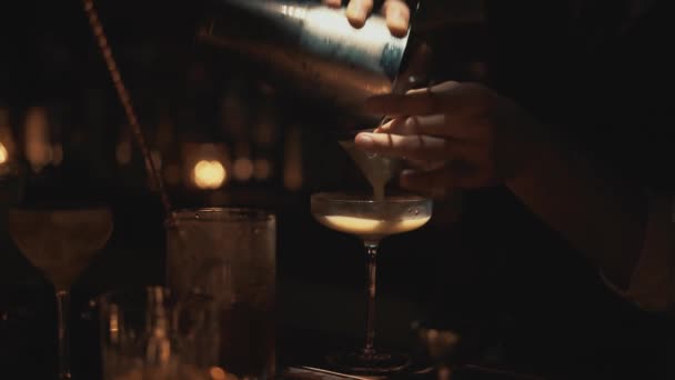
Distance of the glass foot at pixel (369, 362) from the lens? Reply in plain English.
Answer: It's roughly 92.2 centimeters from the lens.
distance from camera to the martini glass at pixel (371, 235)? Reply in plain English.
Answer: It's roughly 105.1 centimeters from the lens.
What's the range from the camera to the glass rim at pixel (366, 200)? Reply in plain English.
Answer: About 103.3 centimeters.
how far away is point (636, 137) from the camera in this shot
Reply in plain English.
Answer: About 126.4 centimeters from the camera.
